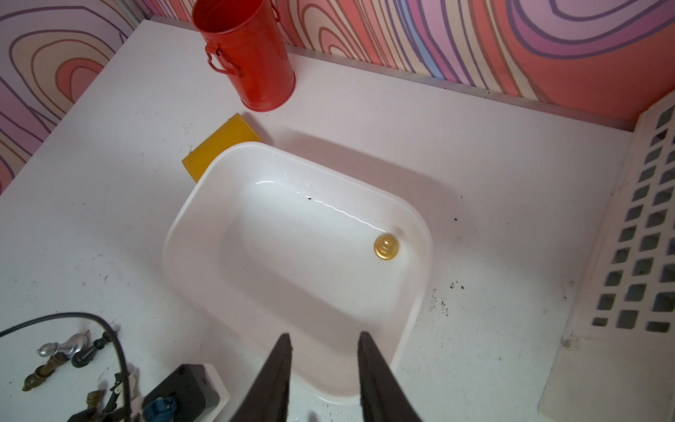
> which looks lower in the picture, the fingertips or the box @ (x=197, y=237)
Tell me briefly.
In the picture, the fingertips appear lower than the box @ (x=197, y=237).
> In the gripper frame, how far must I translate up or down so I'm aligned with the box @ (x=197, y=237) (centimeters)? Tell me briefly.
You'd move 6.7 centimeters down.
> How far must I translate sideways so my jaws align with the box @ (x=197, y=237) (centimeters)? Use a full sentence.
The side-to-side move that centers the gripper on the box @ (x=197, y=237) is 15.7 centimeters left.
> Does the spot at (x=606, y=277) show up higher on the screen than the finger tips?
Yes.
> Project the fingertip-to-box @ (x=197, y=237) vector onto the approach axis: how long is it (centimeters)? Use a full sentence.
The approach-axis offset between the TCP and the box @ (x=197, y=237) is 17.7 centimeters.
